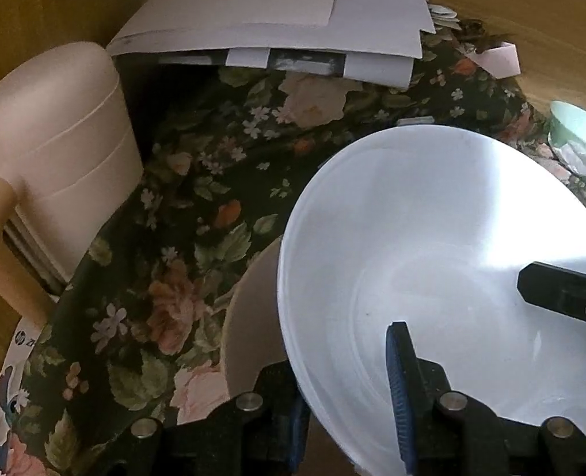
The estimated depth of the spot at pixel 394,50 from the camera is 6.5 inches.
From the viewpoint of this photo, the spot at pixel 261,98 is 9.9 inches away.
The direct distance between the spot at pixel 261,98 and the spot at pixel 105,144 works out to 5.4 inches.
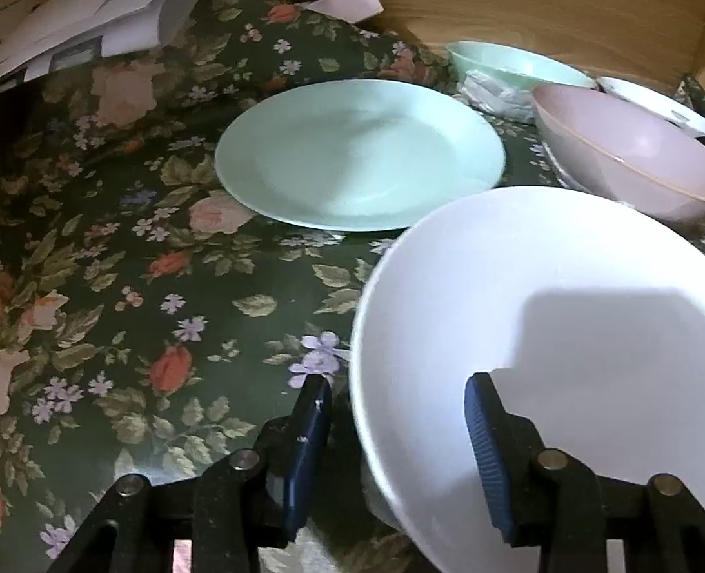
The estimated depth of the spot at pixel 254,48 from the camera is 9.5 inches.
From the viewpoint of this photo, the spot at pixel 110,145 is 10.1 inches away.
The direct distance between the spot at pixel 419,139 and the spot at pixel 254,48 works out to 5.5 inches.
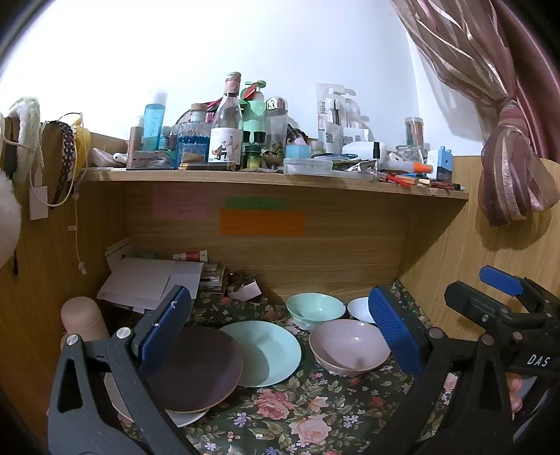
The estimated depth of the spot at pixel 202,119 from the camera is 12.0 inches.
From the viewpoint of this photo, the spot at pixel 372,340 is 14.1 inches away.
The direct distance between the spot at pixel 331,362 and the spot at pixel 419,281 works out to 13.3 inches.
